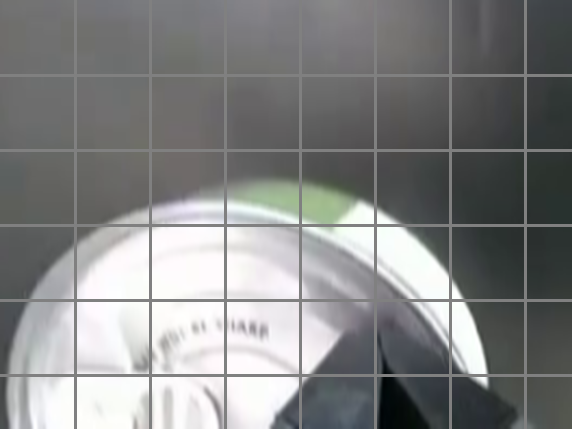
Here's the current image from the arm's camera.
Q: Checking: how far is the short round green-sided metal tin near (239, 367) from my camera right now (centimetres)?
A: 11.8 centimeters.
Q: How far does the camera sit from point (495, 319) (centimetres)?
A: 13.6 centimeters.
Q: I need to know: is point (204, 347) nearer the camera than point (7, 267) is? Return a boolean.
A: True
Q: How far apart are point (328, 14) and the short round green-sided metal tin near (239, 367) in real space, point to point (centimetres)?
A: 6.8 centimeters.
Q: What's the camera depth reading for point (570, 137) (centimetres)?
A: 12.7 centimeters.
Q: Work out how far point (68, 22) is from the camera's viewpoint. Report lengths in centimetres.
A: 15.1 centimeters.
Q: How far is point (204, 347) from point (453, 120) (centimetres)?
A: 6.2 centimeters.
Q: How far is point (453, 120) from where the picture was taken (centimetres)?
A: 13.2 centimeters.
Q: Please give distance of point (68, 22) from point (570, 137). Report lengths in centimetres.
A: 10.4 centimeters.
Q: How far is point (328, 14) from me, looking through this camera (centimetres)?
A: 13.5 centimeters.
